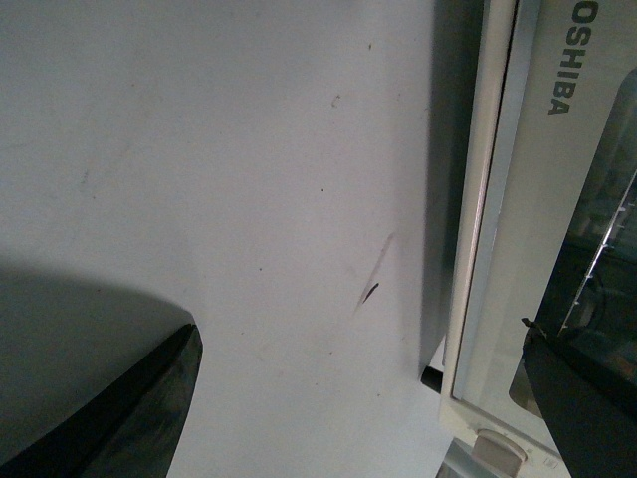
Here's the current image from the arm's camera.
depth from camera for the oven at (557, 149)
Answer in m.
about 0.145 m
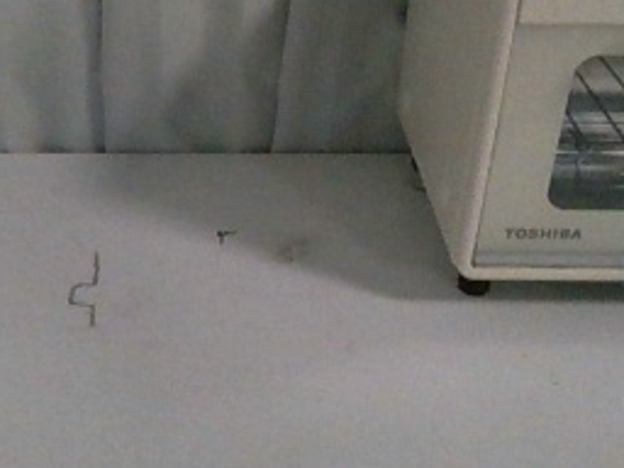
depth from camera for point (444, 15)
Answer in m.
about 0.537 m
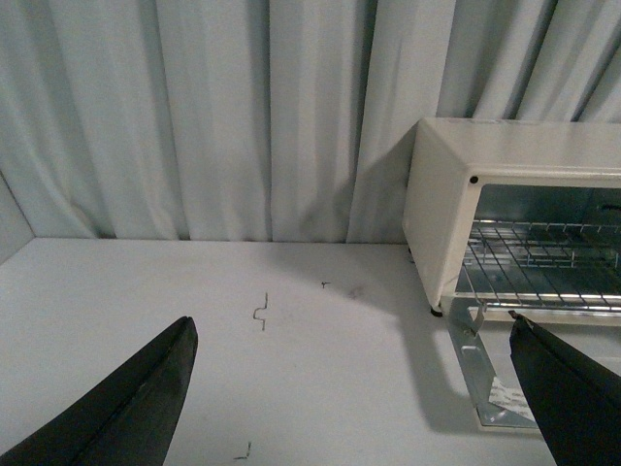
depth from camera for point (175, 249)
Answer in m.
about 0.607 m
